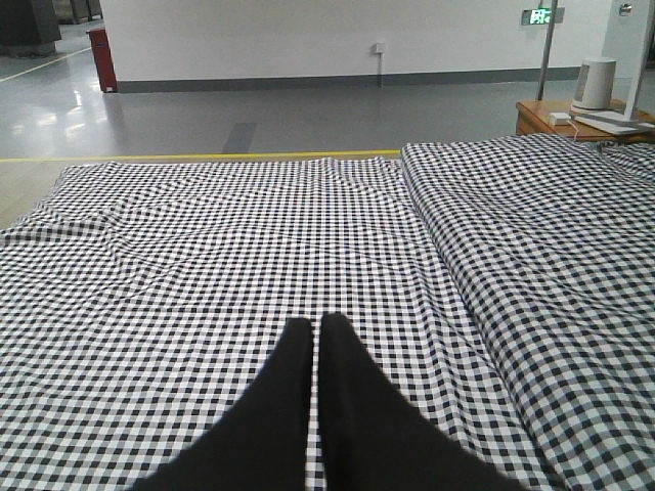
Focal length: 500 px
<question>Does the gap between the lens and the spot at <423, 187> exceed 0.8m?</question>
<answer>Yes.</answer>
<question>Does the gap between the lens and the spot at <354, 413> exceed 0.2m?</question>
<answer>No.</answer>
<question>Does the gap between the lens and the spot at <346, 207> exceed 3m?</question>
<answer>No.</answer>
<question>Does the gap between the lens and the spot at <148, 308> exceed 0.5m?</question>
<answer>Yes.</answer>
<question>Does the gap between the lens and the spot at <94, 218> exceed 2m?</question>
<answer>No.</answer>
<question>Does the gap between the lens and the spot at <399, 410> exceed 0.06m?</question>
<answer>Yes.</answer>
